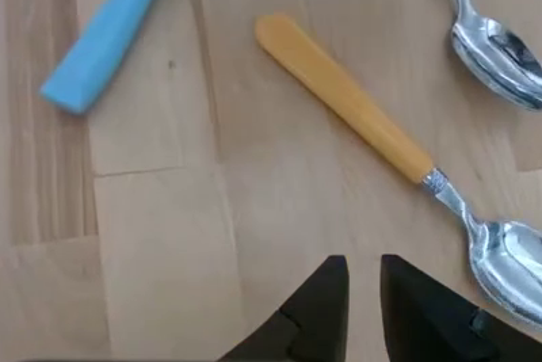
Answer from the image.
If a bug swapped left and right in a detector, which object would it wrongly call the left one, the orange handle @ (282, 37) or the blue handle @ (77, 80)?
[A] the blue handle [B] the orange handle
B
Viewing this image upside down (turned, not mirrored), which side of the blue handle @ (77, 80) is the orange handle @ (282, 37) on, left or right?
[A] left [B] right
A
